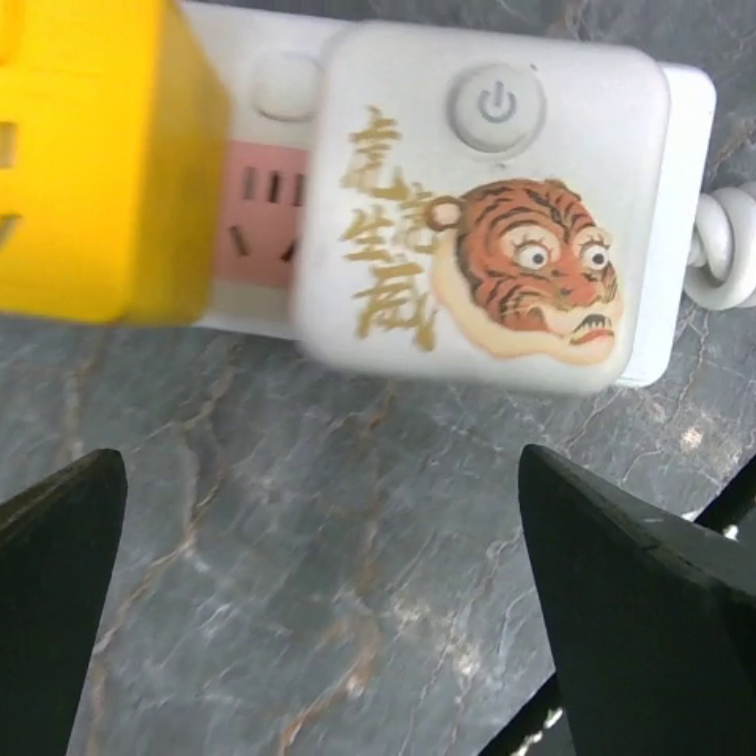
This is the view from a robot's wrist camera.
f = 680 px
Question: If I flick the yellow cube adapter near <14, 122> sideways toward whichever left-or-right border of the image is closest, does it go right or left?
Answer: Left

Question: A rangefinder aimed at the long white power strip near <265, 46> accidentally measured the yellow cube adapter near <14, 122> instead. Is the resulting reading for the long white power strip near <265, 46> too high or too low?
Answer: Too low

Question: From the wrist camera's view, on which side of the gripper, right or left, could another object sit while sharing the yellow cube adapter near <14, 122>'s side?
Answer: Left

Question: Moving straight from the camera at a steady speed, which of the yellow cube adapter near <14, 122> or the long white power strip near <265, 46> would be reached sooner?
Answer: The yellow cube adapter

